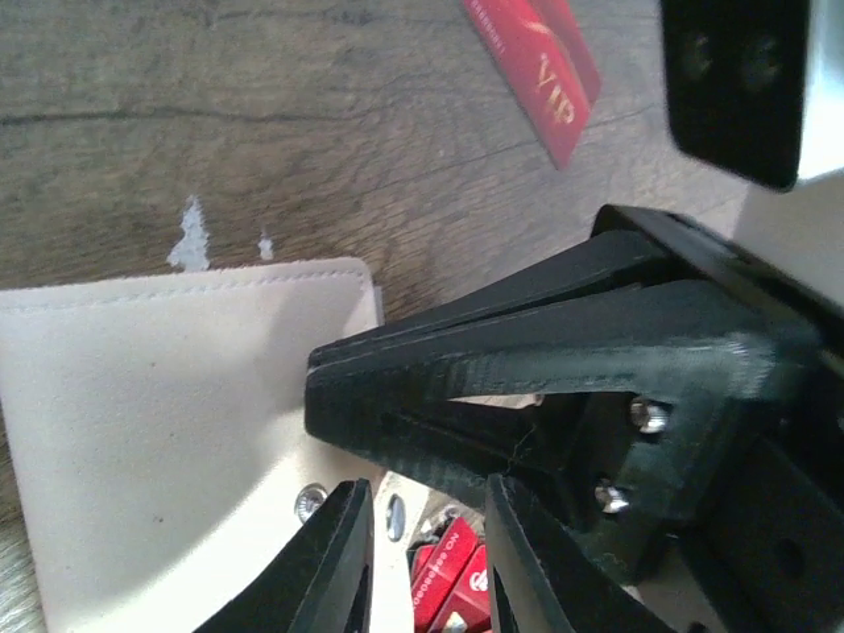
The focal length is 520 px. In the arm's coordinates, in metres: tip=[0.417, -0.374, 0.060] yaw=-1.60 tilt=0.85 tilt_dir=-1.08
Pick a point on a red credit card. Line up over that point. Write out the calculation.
Red credit card: pixel (438, 576)
Going straight down, the gripper lands at: (383, 490)
Gap right in the picture: about 0.051 m
Gap up in the picture: about -0.052 m
Picture right, in the arm's axes = (cos(yaw), sin(yaw)) = (cos(-1.60), sin(-1.60)) = (-0.029, -1.000)
Picture up, in the arm's axes = (-sin(yaw), cos(yaw)) = (1.000, -0.029)
Move = gap right * picture right + gap up * picture up = 0.051 * (-0.029, -1.000) + (-0.052) * (1.000, -0.029) = (-0.053, -0.049) m
Target = tip + move = (0.417, -0.374) + (-0.053, -0.049) = (0.364, -0.423) m
Distance to move = sqrt((-0.053)^2 + (-0.049)^2) = 0.072 m
Lined up already (within 0.02 m)? 0.072 >= 0.02, so no
